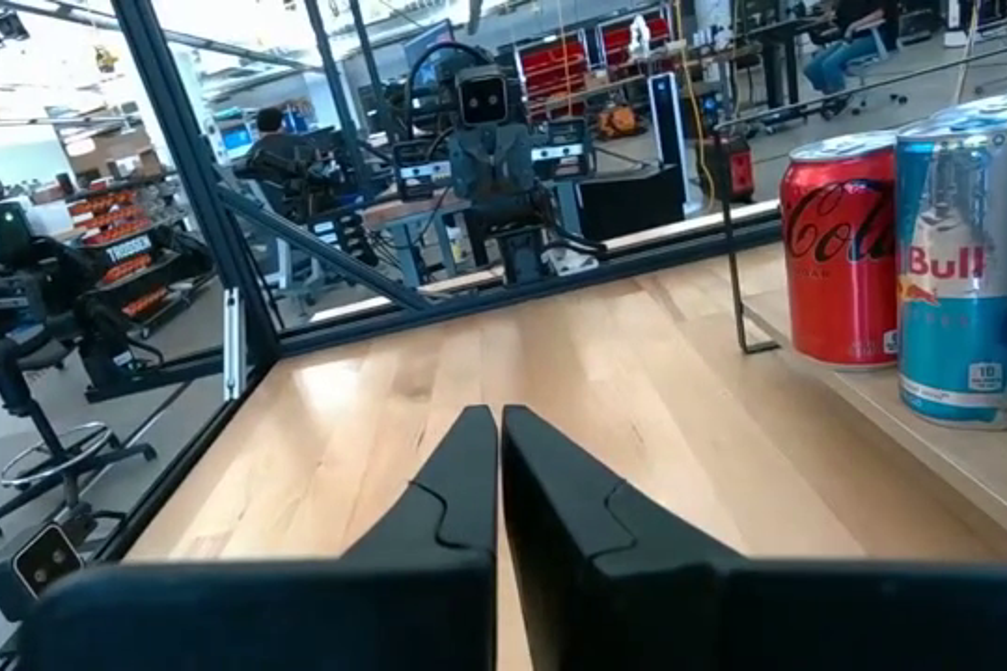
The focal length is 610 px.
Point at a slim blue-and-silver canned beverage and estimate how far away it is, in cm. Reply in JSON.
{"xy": [963, 151], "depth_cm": 23.9}
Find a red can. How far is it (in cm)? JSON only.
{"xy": [838, 178], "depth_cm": 31.2}
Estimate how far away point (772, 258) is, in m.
0.668
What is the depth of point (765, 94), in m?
4.106
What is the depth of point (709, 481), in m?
0.356
